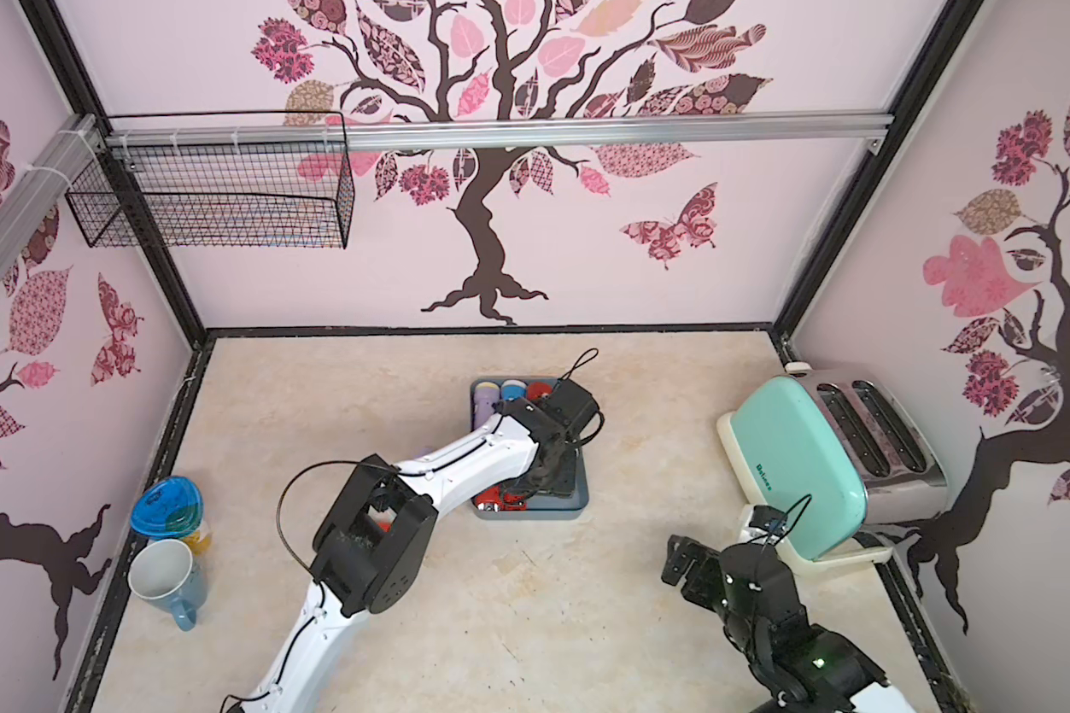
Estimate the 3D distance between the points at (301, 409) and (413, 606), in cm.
42.0
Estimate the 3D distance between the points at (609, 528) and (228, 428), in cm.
67.3
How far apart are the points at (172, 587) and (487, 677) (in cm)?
43.1
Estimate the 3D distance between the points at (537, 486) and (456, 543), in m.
0.182
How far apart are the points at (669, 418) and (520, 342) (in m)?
0.317
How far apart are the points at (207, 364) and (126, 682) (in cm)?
57.8
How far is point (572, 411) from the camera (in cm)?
78.4
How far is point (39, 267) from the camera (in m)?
0.821
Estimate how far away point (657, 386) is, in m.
1.152
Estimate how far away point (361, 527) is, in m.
0.601
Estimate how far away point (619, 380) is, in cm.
116.3
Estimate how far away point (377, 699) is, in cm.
81.1
